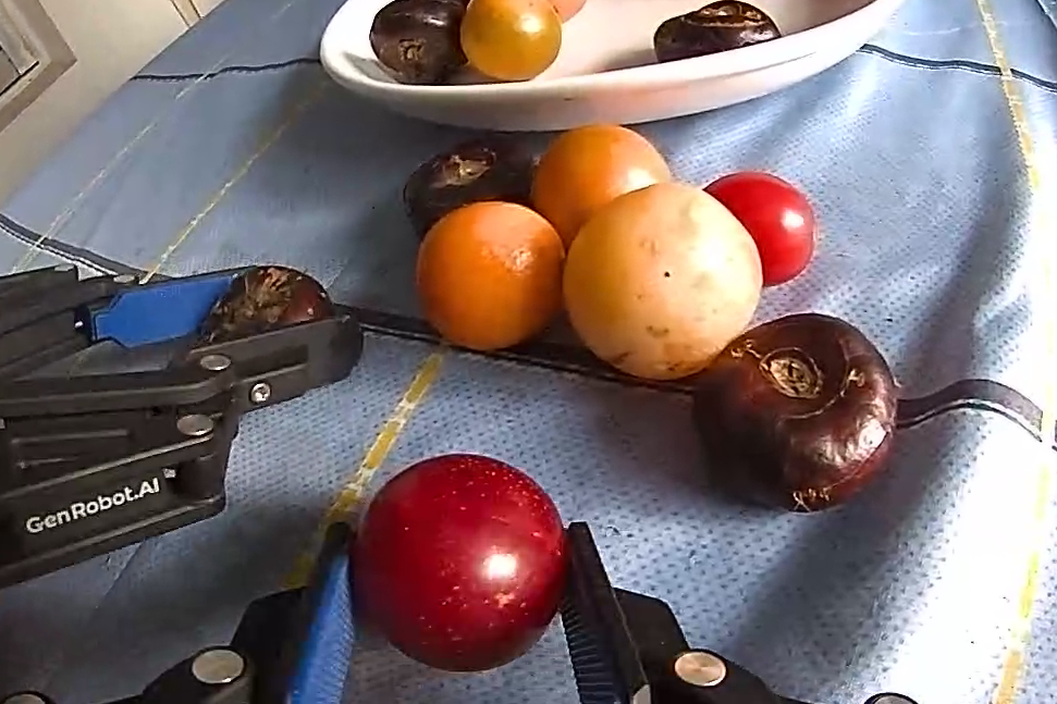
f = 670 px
(1) Grasp planning: width of the red fruit at column 459, row 546?
Solution: 3.5 cm
(2) how far the red fruit at column 459, row 546 from the round chestnut at column 417, row 36
Solution: 20.2 cm
(3) In this picture, how far from the camera is the plate at column 605, row 75?
Solution: 16.6 cm
